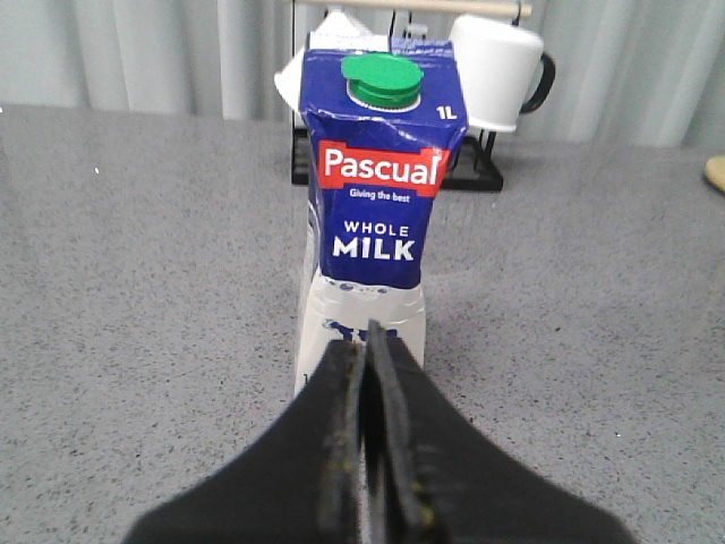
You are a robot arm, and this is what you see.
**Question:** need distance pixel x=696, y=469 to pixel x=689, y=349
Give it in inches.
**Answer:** 4.4

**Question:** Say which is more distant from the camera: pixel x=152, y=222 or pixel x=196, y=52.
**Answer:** pixel x=196, y=52

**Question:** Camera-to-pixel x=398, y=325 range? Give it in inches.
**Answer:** 10.7

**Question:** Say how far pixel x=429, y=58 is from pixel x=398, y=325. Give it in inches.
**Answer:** 5.0

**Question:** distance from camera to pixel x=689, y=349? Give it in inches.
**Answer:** 16.0

